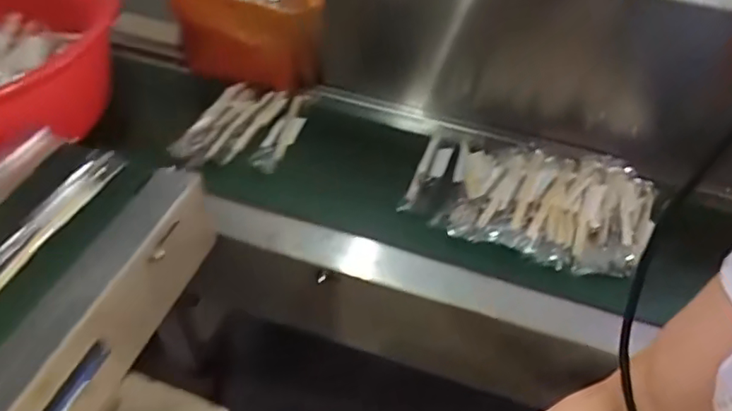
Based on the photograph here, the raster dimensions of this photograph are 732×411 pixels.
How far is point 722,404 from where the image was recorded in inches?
11.38

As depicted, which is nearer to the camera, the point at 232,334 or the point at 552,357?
the point at 552,357

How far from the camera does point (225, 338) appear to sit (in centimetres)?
150.3

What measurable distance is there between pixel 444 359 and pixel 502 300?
0.154m

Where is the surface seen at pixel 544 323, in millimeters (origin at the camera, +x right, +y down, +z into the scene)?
(276, 182, 830)

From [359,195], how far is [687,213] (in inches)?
25.28

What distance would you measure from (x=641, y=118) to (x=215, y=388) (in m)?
1.276

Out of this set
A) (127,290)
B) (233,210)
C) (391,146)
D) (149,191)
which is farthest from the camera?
(391,146)

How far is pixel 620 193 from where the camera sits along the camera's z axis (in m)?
0.955

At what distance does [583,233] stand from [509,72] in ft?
1.509

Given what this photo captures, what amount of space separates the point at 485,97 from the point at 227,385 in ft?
3.408

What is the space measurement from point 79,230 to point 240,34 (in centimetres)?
47.0

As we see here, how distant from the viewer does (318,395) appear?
1.601m

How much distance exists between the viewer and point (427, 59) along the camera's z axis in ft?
6.885

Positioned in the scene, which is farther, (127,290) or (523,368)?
(523,368)

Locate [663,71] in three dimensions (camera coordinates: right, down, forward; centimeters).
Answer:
(67.6, -30.4, 121.8)

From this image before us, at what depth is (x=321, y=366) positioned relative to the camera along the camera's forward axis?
1.615m

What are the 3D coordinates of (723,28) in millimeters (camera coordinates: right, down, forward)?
(818, -405, 1229)

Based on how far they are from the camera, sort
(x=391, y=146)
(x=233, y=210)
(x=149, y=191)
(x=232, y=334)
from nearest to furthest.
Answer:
1. (x=149, y=191)
2. (x=233, y=210)
3. (x=391, y=146)
4. (x=232, y=334)

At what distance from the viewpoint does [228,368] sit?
150.4 cm

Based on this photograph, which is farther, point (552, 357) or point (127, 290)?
point (552, 357)

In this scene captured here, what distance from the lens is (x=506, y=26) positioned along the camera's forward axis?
1.289 metres

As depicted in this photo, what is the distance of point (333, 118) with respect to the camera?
1.020 metres
